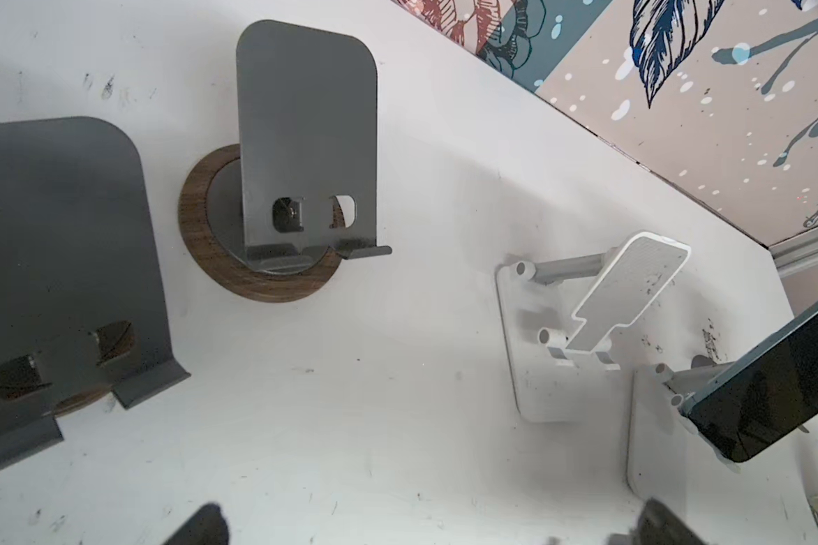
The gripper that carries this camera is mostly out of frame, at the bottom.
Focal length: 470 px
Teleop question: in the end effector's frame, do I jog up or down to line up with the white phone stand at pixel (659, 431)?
down
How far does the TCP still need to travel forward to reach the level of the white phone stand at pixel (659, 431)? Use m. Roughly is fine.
0.23
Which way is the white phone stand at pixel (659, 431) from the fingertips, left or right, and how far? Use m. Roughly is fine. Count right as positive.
0.20
